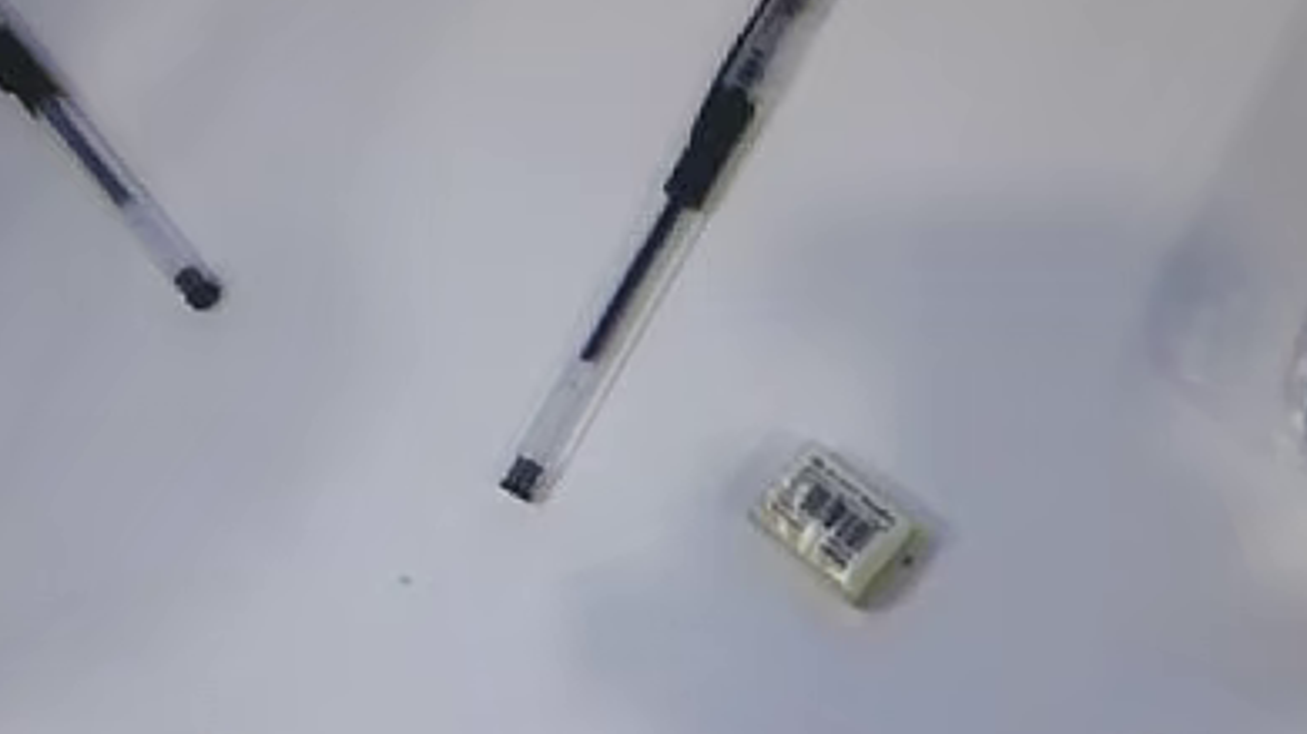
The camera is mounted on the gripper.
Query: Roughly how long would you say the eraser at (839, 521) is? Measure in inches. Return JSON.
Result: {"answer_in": 1.3}
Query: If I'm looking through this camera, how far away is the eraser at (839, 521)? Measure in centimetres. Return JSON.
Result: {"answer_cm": 35.9}
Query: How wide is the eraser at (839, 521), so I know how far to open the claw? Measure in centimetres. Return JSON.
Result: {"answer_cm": 2.4}
